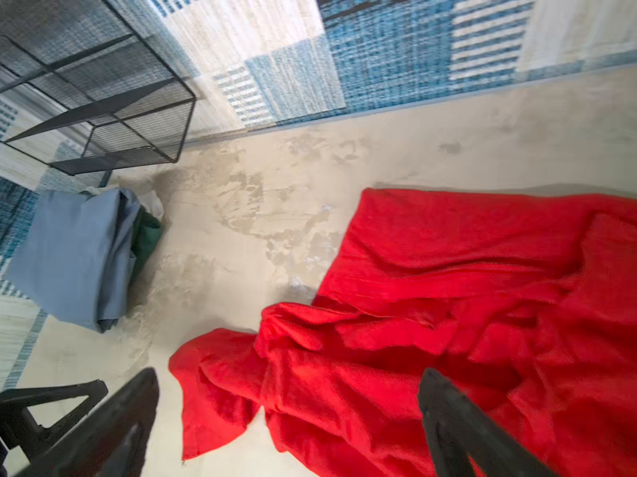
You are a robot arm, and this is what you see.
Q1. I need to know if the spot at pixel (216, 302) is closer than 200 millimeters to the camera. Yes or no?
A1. No.

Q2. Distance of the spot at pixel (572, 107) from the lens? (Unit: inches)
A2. Around 12 inches.

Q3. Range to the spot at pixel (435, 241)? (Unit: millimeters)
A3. Around 303 millimeters.

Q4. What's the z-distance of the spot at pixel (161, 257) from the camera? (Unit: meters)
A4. Around 0.45 meters.

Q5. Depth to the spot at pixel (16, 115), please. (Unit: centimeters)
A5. Around 49 centimeters.

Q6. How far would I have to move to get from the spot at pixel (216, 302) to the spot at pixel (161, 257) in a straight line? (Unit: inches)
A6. Around 6 inches.

